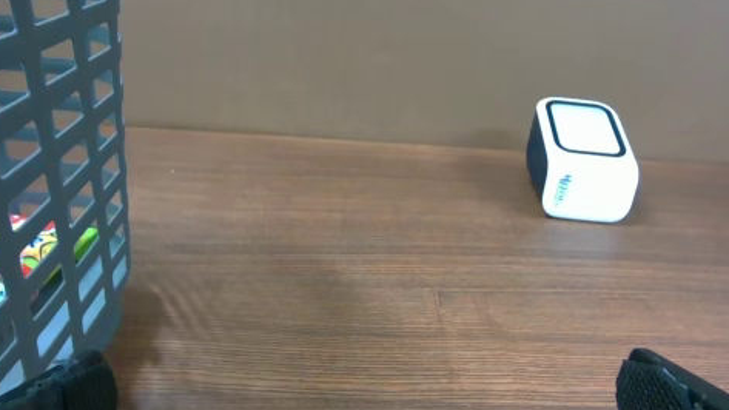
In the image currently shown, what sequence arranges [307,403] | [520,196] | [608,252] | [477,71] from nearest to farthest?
[307,403] → [608,252] → [520,196] → [477,71]

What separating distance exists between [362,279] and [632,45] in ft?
1.431

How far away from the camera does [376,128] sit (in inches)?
24.87

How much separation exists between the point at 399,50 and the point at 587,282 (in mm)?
330

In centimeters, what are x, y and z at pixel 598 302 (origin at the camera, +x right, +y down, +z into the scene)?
(18.5, 7.7, 39.1)

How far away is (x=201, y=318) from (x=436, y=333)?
16.5 cm

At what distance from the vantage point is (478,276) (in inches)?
16.17

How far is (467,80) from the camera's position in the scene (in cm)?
59.8

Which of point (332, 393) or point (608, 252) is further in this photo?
point (608, 252)

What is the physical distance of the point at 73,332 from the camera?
10.13 inches

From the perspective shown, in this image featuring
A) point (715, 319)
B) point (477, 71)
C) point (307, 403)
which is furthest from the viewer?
point (477, 71)

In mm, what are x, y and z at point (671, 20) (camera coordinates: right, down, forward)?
(351, -211, 558)

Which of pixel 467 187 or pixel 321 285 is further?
pixel 467 187

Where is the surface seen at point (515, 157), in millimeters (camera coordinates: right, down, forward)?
(188, -59, 619)

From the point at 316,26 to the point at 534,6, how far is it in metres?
0.246

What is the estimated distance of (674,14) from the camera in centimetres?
55.5

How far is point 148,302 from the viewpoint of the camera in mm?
358

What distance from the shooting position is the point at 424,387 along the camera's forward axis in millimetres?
312

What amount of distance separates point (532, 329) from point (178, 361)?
244 mm

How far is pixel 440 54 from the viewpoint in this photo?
58.2 cm

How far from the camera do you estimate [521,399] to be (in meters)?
0.308

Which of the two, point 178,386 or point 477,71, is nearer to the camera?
point 178,386

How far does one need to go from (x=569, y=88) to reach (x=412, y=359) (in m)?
0.425
